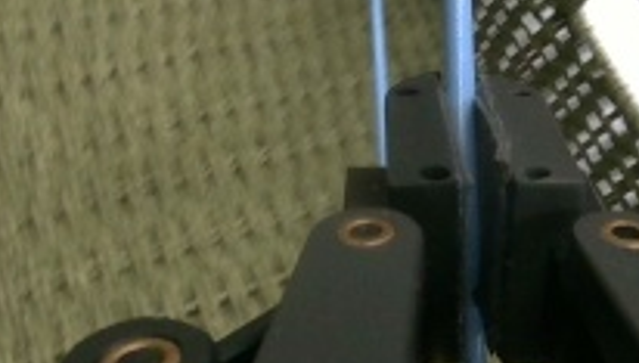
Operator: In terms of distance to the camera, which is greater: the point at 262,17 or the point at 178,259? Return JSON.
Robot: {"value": "point at 262,17"}
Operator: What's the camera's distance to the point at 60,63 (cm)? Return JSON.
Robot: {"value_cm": 26.1}
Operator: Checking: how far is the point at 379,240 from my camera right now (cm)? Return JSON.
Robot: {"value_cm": 7.8}
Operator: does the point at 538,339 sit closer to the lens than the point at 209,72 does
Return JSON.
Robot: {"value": true}
